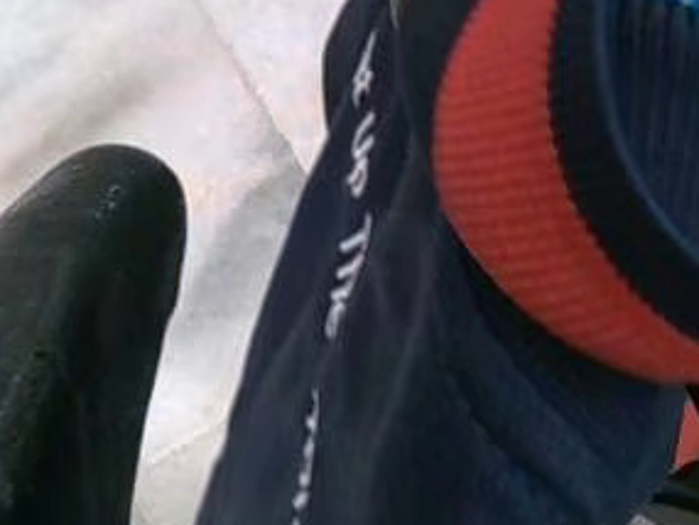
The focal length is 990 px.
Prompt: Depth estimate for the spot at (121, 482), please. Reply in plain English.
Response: Along the camera's viewing axis, the spot at (121, 482) is 8.0 centimetres out.

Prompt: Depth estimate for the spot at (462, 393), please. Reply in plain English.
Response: Along the camera's viewing axis, the spot at (462, 393) is 6.9 centimetres out.

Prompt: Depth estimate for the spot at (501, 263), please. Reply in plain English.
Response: Along the camera's viewing axis, the spot at (501, 263) is 6.6 centimetres out.

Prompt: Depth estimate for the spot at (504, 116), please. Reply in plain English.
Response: Along the camera's viewing axis, the spot at (504, 116) is 6.3 centimetres out.

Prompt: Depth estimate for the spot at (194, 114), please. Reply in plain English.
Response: Along the camera's viewing axis, the spot at (194, 114) is 93.7 centimetres out.

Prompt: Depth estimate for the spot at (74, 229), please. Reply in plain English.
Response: Along the camera's viewing axis, the spot at (74, 229) is 7.9 centimetres out.

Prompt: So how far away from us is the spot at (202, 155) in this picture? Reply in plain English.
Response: Relative to the camera, the spot at (202, 155) sits at a depth of 92.2 centimetres.

